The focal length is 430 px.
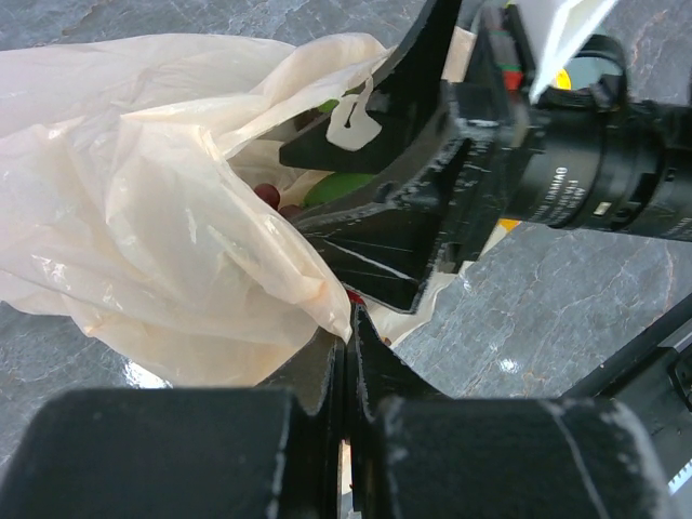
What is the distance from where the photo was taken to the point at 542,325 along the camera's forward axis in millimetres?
431

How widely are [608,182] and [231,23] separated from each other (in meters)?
0.335

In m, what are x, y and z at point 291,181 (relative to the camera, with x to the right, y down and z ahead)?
(-0.047, -0.062, 0.329)

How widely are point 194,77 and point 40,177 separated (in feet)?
0.378

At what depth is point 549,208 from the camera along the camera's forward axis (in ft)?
0.566

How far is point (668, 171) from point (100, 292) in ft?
0.836

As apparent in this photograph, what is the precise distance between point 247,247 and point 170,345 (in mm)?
116

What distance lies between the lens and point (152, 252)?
0.169m

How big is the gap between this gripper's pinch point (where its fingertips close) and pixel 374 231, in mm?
47

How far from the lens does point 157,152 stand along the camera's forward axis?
5.67 inches

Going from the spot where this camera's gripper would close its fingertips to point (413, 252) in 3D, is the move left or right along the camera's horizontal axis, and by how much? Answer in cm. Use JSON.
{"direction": "right", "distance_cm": 2.8}

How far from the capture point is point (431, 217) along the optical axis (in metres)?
0.168

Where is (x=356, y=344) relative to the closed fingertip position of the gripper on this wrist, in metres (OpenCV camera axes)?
(0.003, 0.002, -0.042)

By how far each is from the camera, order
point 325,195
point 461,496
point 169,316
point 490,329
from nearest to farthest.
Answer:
point 461,496 < point 169,316 < point 325,195 < point 490,329

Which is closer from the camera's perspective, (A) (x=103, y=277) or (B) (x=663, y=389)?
(A) (x=103, y=277)

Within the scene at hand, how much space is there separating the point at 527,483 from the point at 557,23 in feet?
0.493

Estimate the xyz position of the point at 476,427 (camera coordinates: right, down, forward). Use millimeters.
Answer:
(10, 13, 32)

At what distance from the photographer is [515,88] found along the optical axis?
0.141 m

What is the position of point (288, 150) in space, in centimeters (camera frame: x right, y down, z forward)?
(-3.5, -6.1, 23.4)

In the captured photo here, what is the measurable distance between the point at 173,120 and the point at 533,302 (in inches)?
15.22

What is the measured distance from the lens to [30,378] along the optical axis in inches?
11.26

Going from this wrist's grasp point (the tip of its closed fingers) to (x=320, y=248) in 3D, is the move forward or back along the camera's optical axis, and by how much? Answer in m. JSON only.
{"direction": "forward", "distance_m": 0.044}

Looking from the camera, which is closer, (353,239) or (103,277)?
(353,239)

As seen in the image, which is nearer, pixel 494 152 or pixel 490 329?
pixel 494 152

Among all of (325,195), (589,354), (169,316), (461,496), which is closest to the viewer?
(461,496)

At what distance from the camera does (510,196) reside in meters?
0.153

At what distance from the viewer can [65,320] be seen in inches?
11.66
